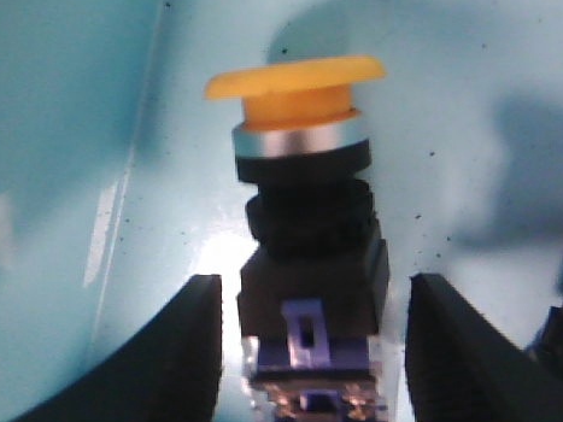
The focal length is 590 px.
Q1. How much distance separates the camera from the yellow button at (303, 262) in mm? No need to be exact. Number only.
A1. 121

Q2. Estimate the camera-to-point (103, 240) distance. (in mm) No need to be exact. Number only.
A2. 180

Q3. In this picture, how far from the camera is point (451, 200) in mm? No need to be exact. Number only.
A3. 156

